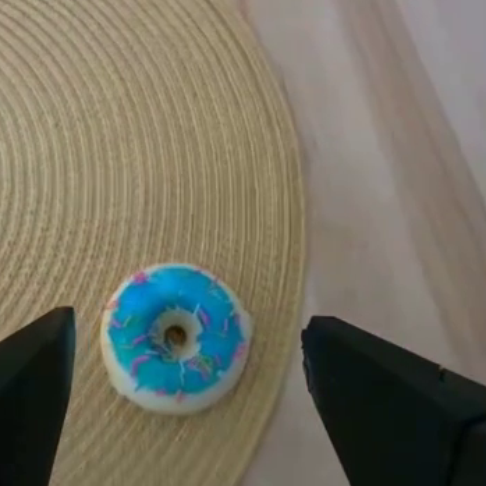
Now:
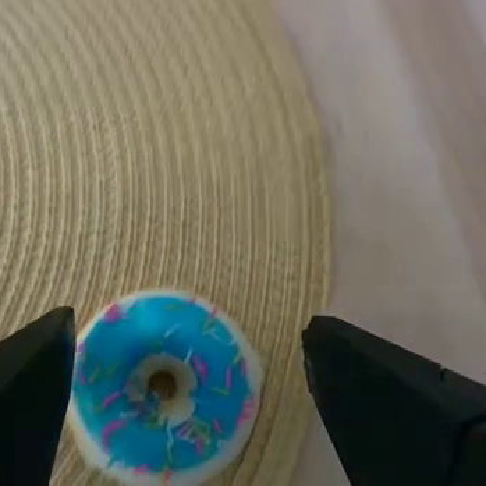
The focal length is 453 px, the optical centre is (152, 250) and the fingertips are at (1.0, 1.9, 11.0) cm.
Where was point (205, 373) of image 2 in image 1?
[208, 321]
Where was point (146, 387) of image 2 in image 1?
[163, 336]
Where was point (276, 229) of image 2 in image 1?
[264, 220]
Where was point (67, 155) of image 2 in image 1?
[101, 160]
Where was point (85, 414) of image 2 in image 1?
[118, 350]
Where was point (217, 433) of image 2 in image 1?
[218, 365]
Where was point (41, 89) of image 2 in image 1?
[80, 108]
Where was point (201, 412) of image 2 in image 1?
[205, 350]
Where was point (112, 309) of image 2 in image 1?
[138, 276]
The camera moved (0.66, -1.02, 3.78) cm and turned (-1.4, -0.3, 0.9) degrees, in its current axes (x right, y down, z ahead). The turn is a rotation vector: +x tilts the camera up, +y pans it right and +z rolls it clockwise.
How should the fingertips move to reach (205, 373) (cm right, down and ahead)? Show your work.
Match in image 1: (208, 321)
Lens distortion: small
With the camera's turn undone = (208, 321) rotated by (1.4, 0.3, -0.9) degrees = (211, 309)
Parallax in y = 309 − 373 = -64 px
Pixels from centre = 309 − 250 = 59 px
Depth = (focal length × move down − pixels from centre × move ahead) ÷ parallax = (453 × (-1.02) − 59 × 3.78) ÷ (-64) = (-462.06 − 223.02) ÷ (-64) = -685.08 ÷ (-64) = 10.7 cm
Right of the camera = (x − centre x) × depth ÷ focal length = (205 − 152) × 10.7 ÷ 453 = 1.3 cm
Down from the camera = (y − centre y) × depth ÷ focal length = (373 − 250) × 10.7 ÷ 453 = 2.9 cm
Offset = (right, down, depth) − fingertips = (1.3, 2.9, 10.7) − (1.0, 1.9, 11.0) = (0.3, 1.0, -0.3) cm
Would closing now pinch that exact spot? yes
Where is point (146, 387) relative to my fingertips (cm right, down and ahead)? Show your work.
Match in image 1: (163, 336)
Lens distortion: small
With the camera's turn undone = (163, 336) rotated by (1.4, 0.3, -0.9) degrees = (167, 324)
Parallax in y = 324 − 387 = -63 px
Pixels from centre = 324 − 250 = 74 px
Depth = (focal length × move down − pixels from centre × move ahead) ÷ parallax = (453 × (-1.02) − 74 × 3.78) ÷ (-63) = (-462.06 − 279.72) ÷ (-63) = -741.78 ÷ (-63) = 11.8 cm
Right of the camera = (x − centre x) × depth ÷ focal length = (146 − 152) × 11.8 ÷ 453 = -0.2 cm
Down from the camera = (y − centre y) × depth ÷ focal length = (387 − 250) × 11.8 ÷ 453 = 3.6 cm
Offset = (right, down, depth) − fingertips = (-0.2, 3.6, 11.8) − (1.0, 1.9, 11.0) = (-1.2, 1.7, 0.8) cm
Would closing now pinch that exact spot? no
